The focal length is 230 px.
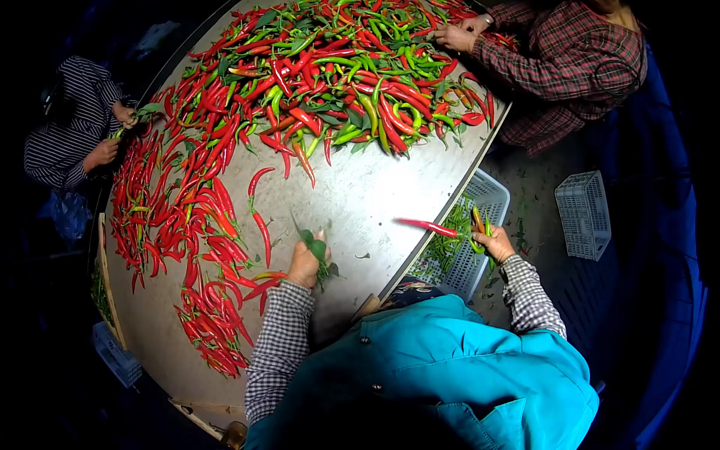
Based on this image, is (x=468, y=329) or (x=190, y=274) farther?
(x=190, y=274)

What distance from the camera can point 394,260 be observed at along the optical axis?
0.562 m

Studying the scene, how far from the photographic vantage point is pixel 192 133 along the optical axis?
552 millimetres

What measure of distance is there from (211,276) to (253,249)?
17.3 cm

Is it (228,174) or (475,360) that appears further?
(228,174)

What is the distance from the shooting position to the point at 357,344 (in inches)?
10.88

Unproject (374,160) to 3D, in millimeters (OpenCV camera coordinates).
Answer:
(31, -168, 555)

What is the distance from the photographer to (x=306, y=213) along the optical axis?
0.561 meters

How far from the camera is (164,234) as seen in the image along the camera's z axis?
51.4 cm

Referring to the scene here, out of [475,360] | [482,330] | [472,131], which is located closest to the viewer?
[475,360]

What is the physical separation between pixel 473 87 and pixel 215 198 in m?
0.812

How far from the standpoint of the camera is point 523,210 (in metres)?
1.328

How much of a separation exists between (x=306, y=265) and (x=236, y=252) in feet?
0.877

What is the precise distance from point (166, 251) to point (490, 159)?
177.9cm

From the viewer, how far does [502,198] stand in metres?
1.008

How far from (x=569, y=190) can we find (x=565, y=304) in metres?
1.105

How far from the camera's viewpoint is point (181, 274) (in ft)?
1.820

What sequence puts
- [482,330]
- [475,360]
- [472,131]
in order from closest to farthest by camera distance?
[475,360]
[482,330]
[472,131]

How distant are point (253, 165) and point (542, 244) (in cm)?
182.9

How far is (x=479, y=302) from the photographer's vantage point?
1297 millimetres

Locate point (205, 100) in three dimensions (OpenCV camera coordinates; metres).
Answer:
(-0.445, -0.363, 0.467)

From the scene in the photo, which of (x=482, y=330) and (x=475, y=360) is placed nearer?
(x=475, y=360)

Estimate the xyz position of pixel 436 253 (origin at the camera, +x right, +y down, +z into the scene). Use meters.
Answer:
(0.418, 0.143, 1.247)
